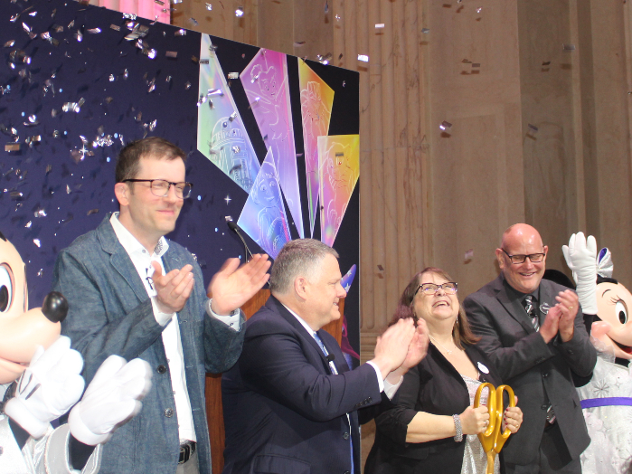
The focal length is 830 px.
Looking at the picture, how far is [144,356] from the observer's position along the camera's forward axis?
2516 mm

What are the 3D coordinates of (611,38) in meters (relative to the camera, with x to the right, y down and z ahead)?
(2.57, -1.73, 7.24)

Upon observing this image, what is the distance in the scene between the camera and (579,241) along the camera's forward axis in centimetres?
385

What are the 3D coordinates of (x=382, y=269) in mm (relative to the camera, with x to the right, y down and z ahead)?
(536, 257, 6703)

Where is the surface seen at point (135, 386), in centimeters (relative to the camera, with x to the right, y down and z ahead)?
(-43, 36, 199)

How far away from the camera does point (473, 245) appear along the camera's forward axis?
665cm

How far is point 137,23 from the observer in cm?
326

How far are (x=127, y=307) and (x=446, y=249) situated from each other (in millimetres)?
4540

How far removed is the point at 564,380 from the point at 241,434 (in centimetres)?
159

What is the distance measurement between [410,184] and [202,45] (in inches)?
137

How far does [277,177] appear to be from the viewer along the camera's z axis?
3791 mm

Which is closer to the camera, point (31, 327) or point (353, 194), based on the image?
point (31, 327)

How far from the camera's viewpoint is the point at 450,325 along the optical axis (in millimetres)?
3421

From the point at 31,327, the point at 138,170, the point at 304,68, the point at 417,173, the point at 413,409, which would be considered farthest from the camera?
the point at 417,173

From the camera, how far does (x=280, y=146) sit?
384cm

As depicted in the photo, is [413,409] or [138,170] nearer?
[138,170]

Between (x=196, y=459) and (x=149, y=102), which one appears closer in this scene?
(x=196, y=459)

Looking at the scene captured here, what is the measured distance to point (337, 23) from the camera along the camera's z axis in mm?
7113

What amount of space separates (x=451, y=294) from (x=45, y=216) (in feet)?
5.29

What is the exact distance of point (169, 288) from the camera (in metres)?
2.28

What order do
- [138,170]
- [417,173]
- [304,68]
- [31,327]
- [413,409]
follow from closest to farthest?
[31,327]
[138,170]
[413,409]
[304,68]
[417,173]

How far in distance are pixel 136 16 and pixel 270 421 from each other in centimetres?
168

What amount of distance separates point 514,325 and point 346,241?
92 cm
